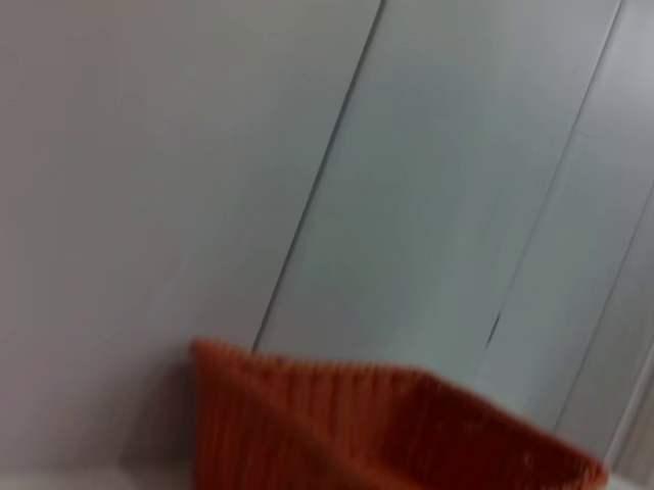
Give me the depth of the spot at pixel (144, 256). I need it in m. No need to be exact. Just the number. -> 0.39
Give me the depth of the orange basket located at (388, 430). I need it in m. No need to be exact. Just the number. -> 0.57
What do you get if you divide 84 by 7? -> Dividing 84 by 7 gives 12.
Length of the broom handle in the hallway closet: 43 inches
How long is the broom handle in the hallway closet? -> The broom handle is 43 inches long.
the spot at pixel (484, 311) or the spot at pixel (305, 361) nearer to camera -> spot at pixel (305, 361)
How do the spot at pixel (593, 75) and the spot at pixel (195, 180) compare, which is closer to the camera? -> spot at pixel (195, 180)
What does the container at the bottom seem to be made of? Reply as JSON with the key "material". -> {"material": "woven wicker or a wicker-like material"}
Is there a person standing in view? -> No, there is no person in view.
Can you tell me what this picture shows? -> A blurry, tilted view of an orange-red woven basket in front of plain pale grey panels separated by thin dark lines.
